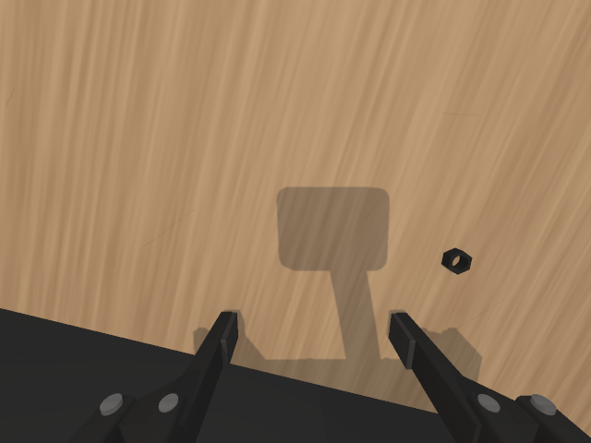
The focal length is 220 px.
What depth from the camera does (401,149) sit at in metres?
0.092

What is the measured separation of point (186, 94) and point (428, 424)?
1.140ft

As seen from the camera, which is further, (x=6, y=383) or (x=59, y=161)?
(x=6, y=383)

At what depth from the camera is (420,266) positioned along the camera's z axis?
102 millimetres

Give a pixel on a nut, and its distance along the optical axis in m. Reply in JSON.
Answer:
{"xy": [461, 263], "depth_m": 0.100}

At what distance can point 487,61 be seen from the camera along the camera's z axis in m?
0.087

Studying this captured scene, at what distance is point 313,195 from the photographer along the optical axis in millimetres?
95

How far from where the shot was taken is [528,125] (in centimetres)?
9.1

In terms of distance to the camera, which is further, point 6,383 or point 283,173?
point 6,383

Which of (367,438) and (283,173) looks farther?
(367,438)

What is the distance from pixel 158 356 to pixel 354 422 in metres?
0.196

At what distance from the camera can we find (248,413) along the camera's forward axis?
18.6 cm

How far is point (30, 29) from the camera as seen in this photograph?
3.20 inches

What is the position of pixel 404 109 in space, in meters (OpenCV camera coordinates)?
(0.044, -0.046, 0.089)

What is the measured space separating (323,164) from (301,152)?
0.41 inches

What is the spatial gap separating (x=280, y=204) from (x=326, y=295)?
0.048 metres

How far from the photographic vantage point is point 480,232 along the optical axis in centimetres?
9.9

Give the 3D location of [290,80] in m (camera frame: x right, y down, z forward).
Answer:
(-0.002, -0.055, 0.086)
